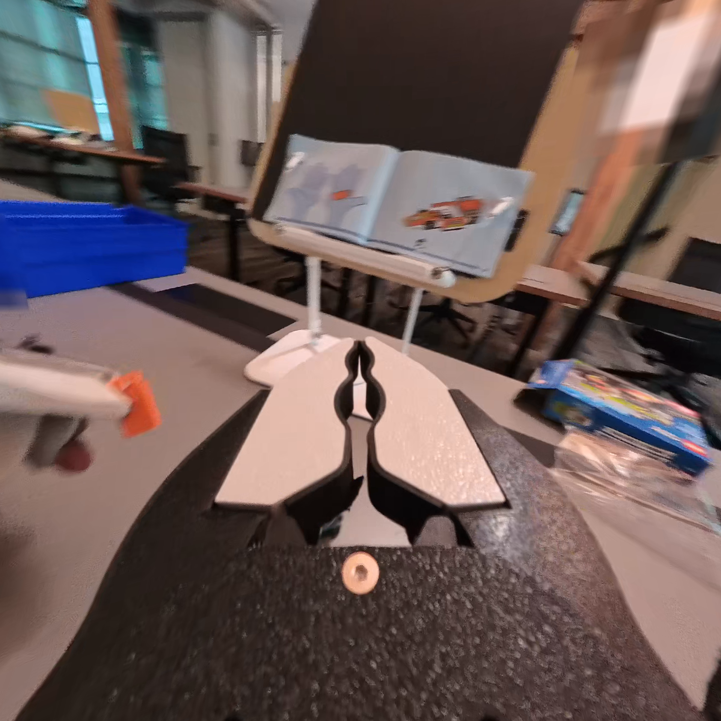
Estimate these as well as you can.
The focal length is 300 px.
I'm trying to figure out if point 257,373 or point 436,147 is closer to the camera. Which?
point 436,147
Depth to point 342,25, please. In cm, please.
34.1 centimetres
Identify whichever of point 95,311 and point 47,79 lies farther from the camera.
point 47,79
depth from camera for point 350,118
In cm, please.
33.6 centimetres
How far from the camera would you say point 603,251 is (cm)?
450.0 centimetres
What is the distance between point 436,147 and point 342,25, measured point to point (cm)?
19.2 centimetres
